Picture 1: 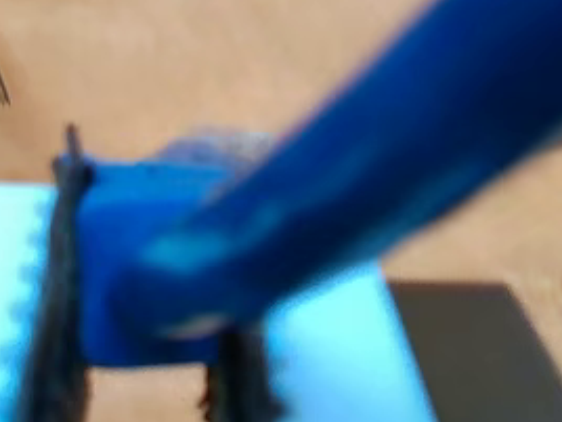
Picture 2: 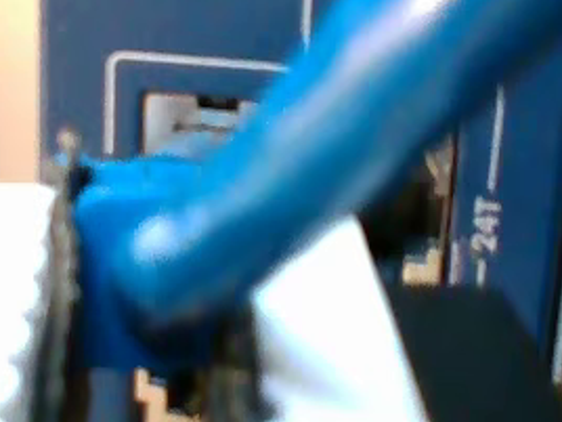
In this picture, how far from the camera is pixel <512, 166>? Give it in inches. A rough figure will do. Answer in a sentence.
Looking through the camera, pixel <512, 166> is about 4 inches away.
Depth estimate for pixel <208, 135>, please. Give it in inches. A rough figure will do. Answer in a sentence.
In this image, the depth of pixel <208, 135> is roughly 4 inches.
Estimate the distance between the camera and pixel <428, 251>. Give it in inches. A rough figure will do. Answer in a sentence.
Pixel <428, 251> sits 4 inches from the camera.
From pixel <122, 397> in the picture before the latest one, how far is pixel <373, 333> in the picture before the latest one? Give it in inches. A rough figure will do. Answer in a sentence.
The Euclidean distance from pixel <122, 397> in the picture before the latest one to pixel <373, 333> in the picture before the latest one measures 14 inches.
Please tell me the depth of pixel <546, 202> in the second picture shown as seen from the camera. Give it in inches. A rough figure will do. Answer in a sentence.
The camera's distance to pixel <546, 202> in the second picture shown comes out to 4 inches.
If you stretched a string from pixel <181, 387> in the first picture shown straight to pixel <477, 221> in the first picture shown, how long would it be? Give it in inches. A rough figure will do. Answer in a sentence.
The distance of pixel <181, 387> in the first picture shown from pixel <477, 221> in the first picture shown is about 5 inches.
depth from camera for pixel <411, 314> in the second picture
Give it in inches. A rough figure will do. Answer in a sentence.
Pixel <411, 314> in the second picture sits 4 inches from the camera.
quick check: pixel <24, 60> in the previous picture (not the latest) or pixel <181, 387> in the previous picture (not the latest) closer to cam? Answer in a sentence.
Of pixel <181, 387> in the previous picture (not the latest) and pixel <24, 60> in the previous picture (not the latest), the one nearer the lens is pixel <24, 60> in the previous picture (not the latest).
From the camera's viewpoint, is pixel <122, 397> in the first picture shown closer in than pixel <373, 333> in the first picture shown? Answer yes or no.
No.
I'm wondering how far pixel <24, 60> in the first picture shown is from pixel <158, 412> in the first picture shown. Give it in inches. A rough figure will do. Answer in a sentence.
In the real scene, pixel <158, 412> in the first picture shown and pixel <24, 60> in the first picture shown are separated by 6 inches, point to point.
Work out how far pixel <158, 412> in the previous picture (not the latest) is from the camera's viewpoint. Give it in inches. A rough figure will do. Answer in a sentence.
In camera coordinates, pixel <158, 412> in the previous picture (not the latest) has a depth of 17 inches.
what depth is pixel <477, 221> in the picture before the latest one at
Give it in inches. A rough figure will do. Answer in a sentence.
The camera is separated from pixel <477, 221> in the picture before the latest one by 15 inches.
